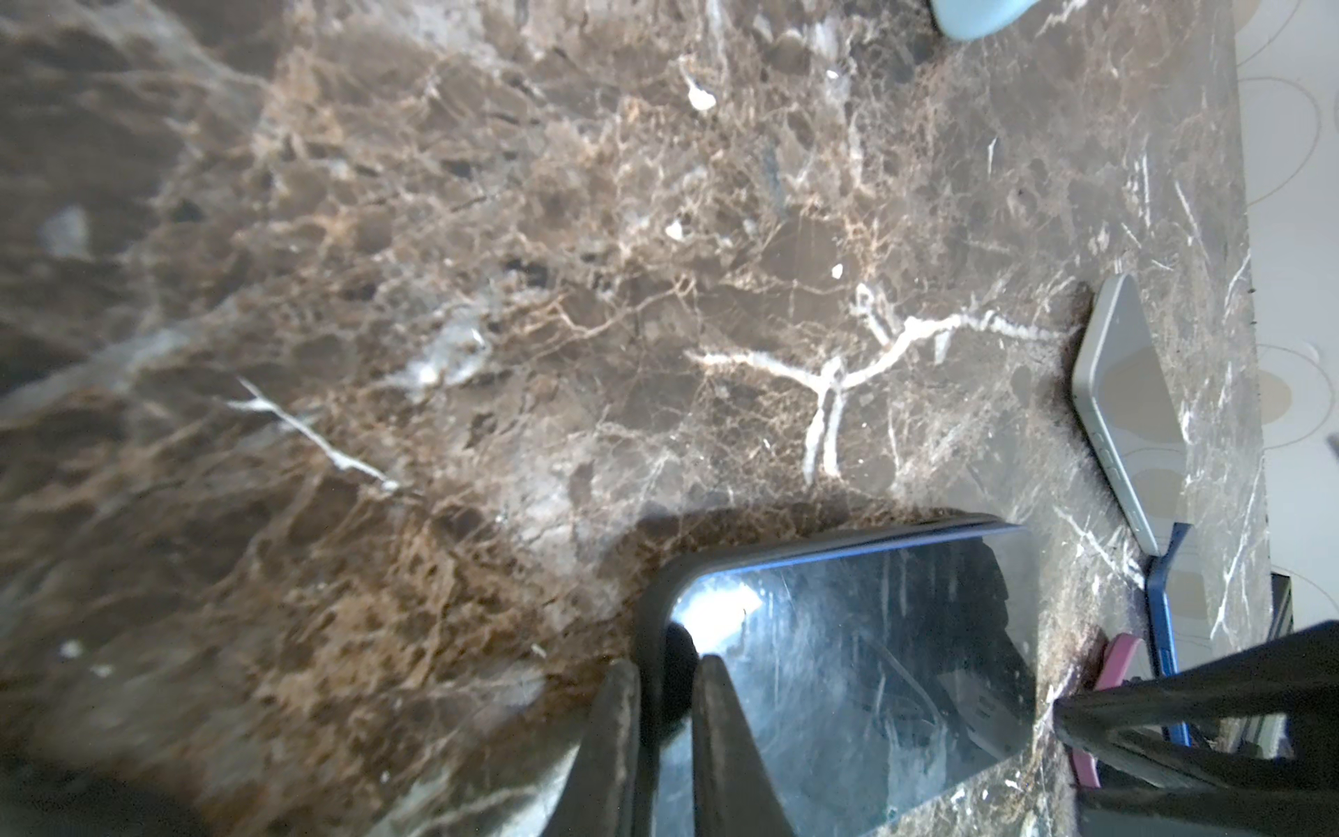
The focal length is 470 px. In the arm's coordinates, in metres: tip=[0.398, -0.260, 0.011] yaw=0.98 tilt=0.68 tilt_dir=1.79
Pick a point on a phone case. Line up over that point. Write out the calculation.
Phone case: pixel (653, 602)
Spot straight below the gripper: (658, 689)
Gap right in the picture ≈ -0.001 m
Gap up in the picture ≈ 0.016 m
Picture right, in the arm's axes = (cos(yaw), sin(yaw)) = (cos(0.98), sin(0.98)) = (0.557, 0.830)
Picture up, in the arm's axes = (-sin(yaw), cos(yaw)) = (-0.830, 0.557)
Move = gap right · picture right + gap up · picture up = -0.001 · (0.557, 0.830) + 0.016 · (-0.830, 0.557) = (-0.014, 0.008) m
Target = tip + move = (0.398, -0.260) + (-0.014, 0.008) = (0.384, -0.252) m
Distance to move = √((-0.014)² + 0.008²) = 0.016 m
Lined up before moving (within 0.02 m)? 0.016 < 0.02, so yes
